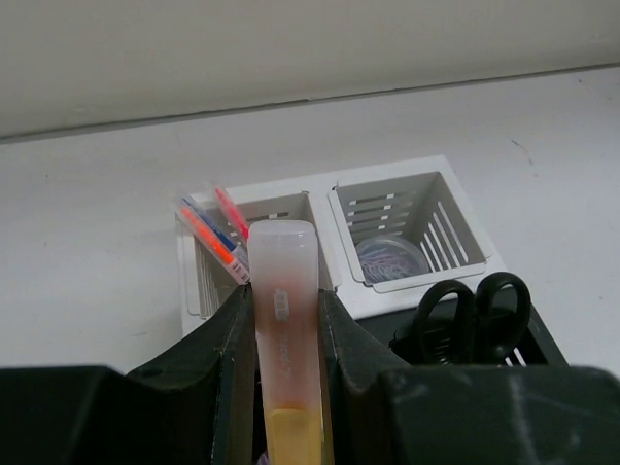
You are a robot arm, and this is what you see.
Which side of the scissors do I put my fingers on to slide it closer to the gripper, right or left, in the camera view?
right
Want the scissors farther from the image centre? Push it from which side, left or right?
left
